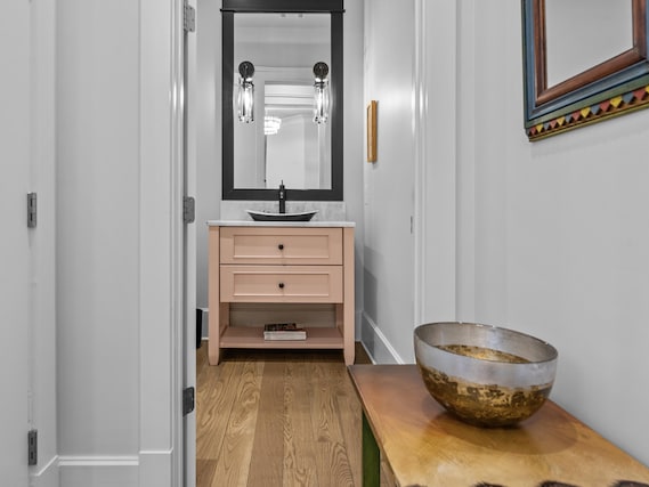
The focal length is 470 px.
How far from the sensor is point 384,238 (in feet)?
8.77

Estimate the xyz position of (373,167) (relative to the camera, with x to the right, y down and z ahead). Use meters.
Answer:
(0.31, -0.49, 2.98)

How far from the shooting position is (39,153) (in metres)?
1.24

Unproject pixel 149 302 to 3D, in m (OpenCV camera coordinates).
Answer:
(-0.52, 0.18, 1.36)

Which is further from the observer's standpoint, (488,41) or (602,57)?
(488,41)

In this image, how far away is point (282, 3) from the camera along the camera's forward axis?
10.7 feet

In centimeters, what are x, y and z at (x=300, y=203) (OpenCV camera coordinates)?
(-17, -29, 333)

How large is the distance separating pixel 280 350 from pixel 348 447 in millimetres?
1349

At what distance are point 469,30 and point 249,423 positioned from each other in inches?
66.9

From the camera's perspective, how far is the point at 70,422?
4.51 ft

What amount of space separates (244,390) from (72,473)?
1071 mm

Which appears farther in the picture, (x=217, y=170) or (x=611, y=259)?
(x=217, y=170)

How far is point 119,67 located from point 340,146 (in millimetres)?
2114

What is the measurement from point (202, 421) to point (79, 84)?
1420 mm

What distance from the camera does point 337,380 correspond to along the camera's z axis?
2556mm

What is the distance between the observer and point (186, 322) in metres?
1.47

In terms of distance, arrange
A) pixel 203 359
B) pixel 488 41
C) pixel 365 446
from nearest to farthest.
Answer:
pixel 365 446 → pixel 488 41 → pixel 203 359

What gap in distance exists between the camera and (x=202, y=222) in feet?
10.8

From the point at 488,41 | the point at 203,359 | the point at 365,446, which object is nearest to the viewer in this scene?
the point at 365,446

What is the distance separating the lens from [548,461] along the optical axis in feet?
2.24

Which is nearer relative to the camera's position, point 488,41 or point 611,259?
point 611,259

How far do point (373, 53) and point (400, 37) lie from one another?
69 centimetres

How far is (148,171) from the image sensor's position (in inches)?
53.0
